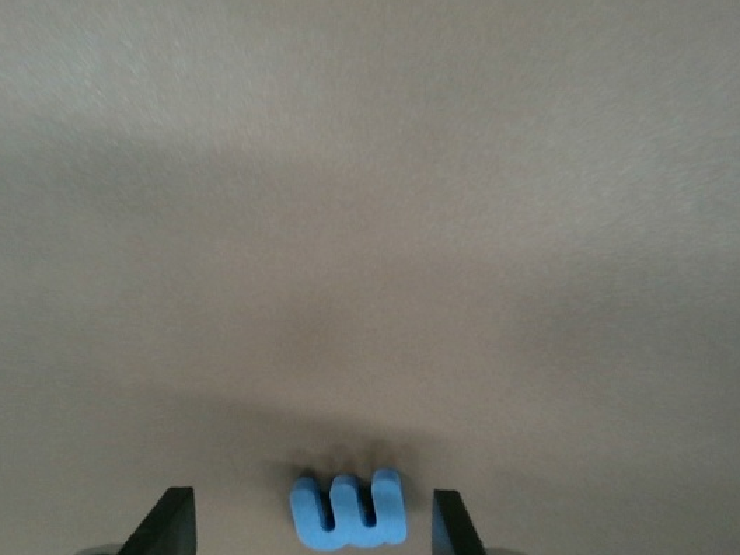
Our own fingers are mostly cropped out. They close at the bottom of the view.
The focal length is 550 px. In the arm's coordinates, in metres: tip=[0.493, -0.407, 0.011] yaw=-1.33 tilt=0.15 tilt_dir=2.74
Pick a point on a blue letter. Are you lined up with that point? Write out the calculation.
Blue letter: at (346, 510)
Going straight down, the gripper lands at: (315, 518)
Gap right in the picture ≈ 0.010 m
Gap up in the picture ≈ 0.003 m
Picture right, in the arm's axes = (cos(yaw), sin(yaw)) = (cos(-1.33), sin(-1.33)) = (0.238, -0.971)
Picture up, in the arm's axes = (-sin(yaw), cos(yaw)) = (0.971, 0.238)
Move = gap right * picture right + gap up * picture up = 0.010 * (0.238, -0.971) + 0.003 * (0.971, 0.238) = (0.005, -0.009) m
New position = tip + move = (0.493, -0.407) + (0.005, -0.009) = (0.498, -0.416) m
Distance to move = sqrt(0.005^2 + (-0.009)^2) = 0.010 m
Lined up (within 0.02 m)? 0.010 < 0.02, so yes
